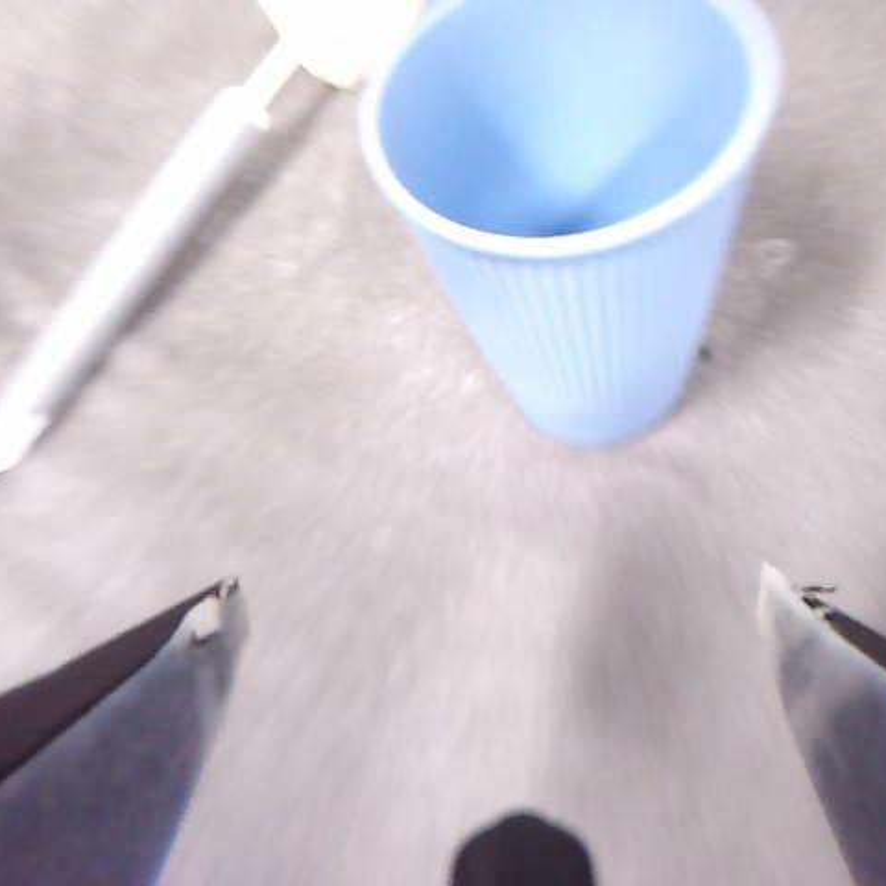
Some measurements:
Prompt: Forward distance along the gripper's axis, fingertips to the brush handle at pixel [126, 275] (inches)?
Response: Around 7.4 in forward.

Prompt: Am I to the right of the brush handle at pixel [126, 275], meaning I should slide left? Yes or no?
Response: Yes

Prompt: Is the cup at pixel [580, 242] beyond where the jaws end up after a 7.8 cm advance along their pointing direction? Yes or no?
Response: No

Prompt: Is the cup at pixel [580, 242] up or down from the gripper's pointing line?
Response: You'd move up.

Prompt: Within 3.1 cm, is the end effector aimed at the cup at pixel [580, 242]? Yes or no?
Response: No

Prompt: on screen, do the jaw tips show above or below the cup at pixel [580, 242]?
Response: In the photo, the jaw tips are below the cup at pixel [580, 242].

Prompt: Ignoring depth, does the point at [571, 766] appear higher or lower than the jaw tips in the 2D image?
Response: In the 2D image, the point at [571, 766] appears lower than the jaw tips.

